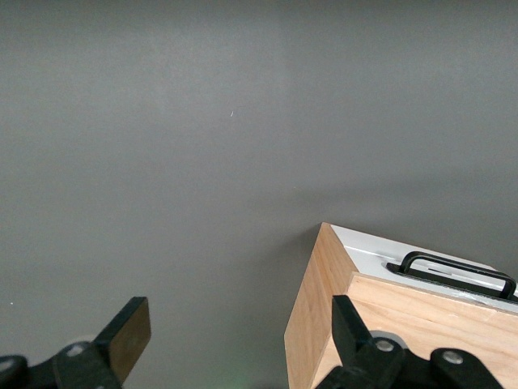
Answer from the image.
How far ahead of the fingertips is the black bar handle, measured along the gripper's pointing direction?
A. 22.6 in B. 10.7 in
B. 10.7 in
With respect to the gripper, is the black bar handle located on the left or on the right?
A. left B. right
B. right
